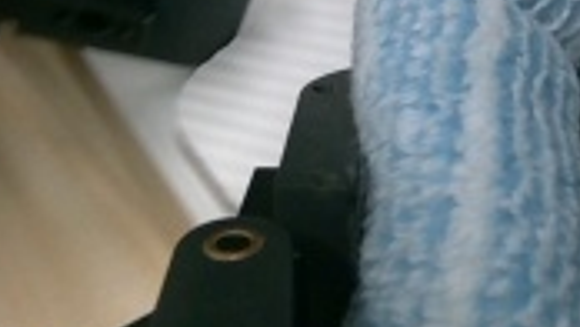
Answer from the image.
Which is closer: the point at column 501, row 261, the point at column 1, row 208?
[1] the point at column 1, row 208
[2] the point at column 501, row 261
2
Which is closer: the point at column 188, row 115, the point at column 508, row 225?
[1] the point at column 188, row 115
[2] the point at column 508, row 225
2
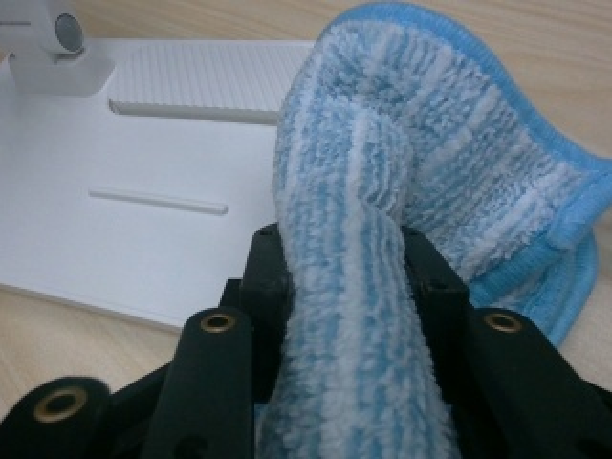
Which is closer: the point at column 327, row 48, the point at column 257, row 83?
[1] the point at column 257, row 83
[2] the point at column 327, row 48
2
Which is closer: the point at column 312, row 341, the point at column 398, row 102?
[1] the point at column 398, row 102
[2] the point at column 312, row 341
2
